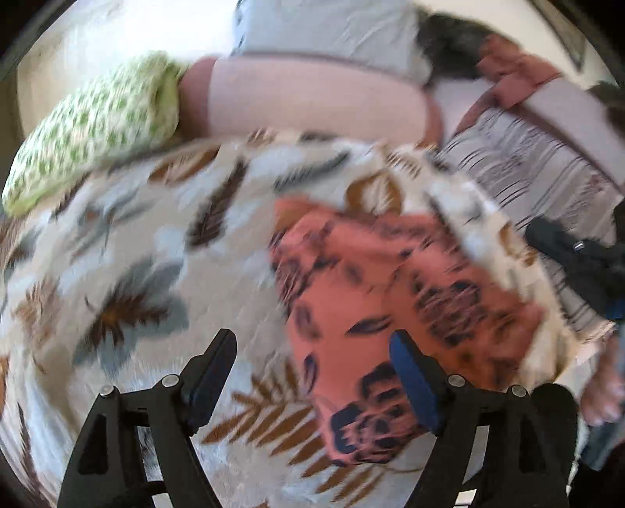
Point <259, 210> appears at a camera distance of 32.9 cm.
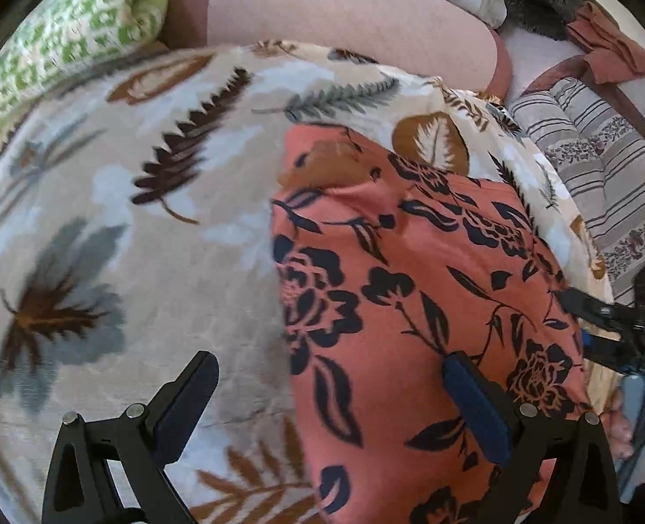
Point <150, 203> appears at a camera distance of 16.6 cm.
